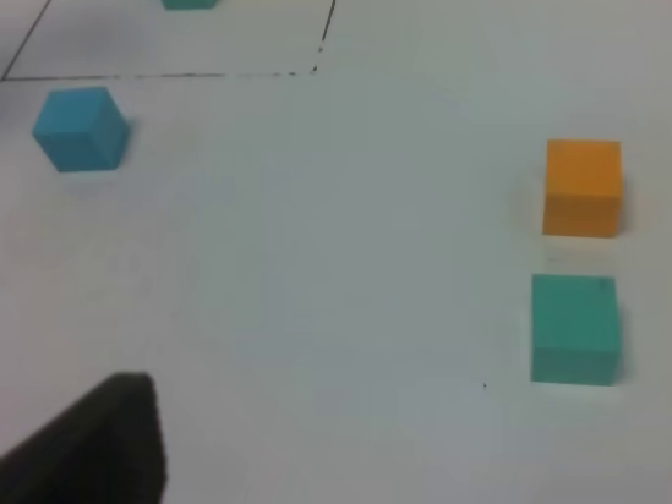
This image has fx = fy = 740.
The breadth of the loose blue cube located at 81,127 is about 0.060 m.
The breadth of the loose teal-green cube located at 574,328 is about 0.042 m.
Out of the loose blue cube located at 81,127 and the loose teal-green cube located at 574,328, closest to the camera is the loose teal-green cube.
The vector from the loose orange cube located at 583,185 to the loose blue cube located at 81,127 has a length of 0.311 m.
